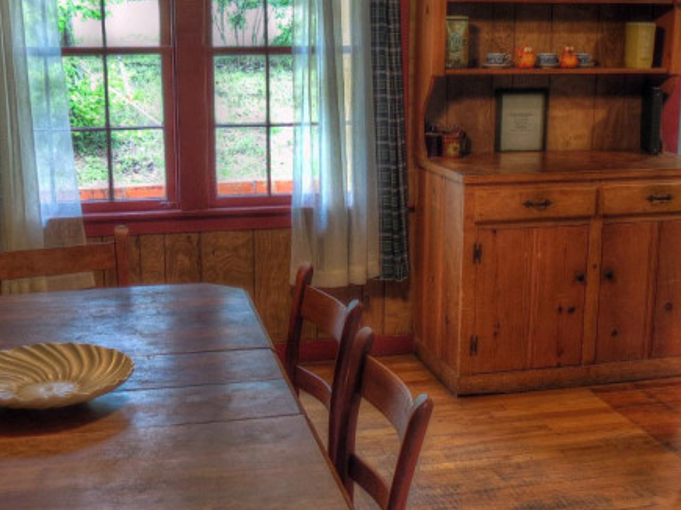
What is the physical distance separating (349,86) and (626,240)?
1326 mm

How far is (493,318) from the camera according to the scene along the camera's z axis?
395 cm

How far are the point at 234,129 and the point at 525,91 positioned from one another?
4.39 ft

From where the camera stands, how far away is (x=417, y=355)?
4.49m

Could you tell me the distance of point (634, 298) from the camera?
407 cm

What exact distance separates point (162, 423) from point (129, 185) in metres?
2.45

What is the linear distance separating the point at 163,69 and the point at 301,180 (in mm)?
736

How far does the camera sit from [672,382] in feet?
13.7

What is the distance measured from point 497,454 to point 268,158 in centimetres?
162

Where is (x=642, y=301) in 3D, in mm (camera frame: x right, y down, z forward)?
(1287, 197, 4085)

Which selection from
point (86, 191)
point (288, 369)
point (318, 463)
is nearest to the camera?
point (318, 463)

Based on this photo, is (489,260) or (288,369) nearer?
(288,369)

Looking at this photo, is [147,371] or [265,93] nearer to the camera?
[147,371]

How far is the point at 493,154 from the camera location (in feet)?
14.3

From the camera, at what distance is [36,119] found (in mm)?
3822

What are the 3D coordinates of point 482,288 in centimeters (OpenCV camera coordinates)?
(58, 14, 391)

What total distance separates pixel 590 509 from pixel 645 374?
126cm

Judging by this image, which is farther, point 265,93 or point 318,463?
point 265,93

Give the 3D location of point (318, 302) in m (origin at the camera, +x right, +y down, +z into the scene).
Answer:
(-0.05, 0.12, 2.36)

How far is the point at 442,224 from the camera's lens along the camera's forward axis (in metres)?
4.09

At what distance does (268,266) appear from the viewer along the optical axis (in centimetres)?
426

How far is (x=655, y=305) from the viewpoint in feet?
13.5

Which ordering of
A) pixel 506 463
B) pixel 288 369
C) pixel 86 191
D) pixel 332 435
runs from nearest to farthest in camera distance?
1. pixel 332 435
2. pixel 288 369
3. pixel 506 463
4. pixel 86 191
